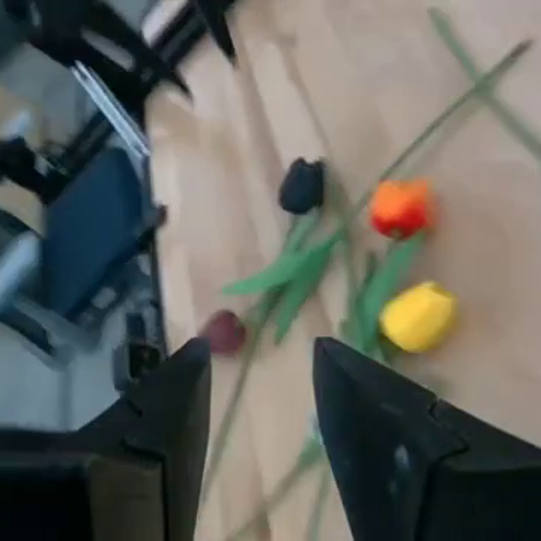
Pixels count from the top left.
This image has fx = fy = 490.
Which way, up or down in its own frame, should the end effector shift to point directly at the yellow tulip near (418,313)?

down

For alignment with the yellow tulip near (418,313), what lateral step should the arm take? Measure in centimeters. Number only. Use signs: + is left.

-11.1

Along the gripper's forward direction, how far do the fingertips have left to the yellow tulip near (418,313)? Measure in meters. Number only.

0.165

